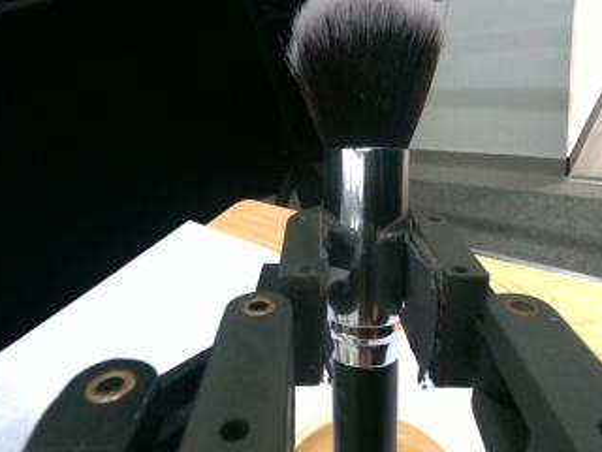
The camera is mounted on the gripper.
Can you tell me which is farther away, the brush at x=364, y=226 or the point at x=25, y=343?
the point at x=25, y=343

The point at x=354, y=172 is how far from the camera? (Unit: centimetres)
roughly 9.1 cm

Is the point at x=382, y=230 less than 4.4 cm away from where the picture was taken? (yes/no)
no

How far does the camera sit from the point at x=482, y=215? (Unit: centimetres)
roughly 147.4 cm

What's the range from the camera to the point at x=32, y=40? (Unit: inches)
roughly 34.7 in

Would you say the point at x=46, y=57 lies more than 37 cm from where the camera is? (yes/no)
yes

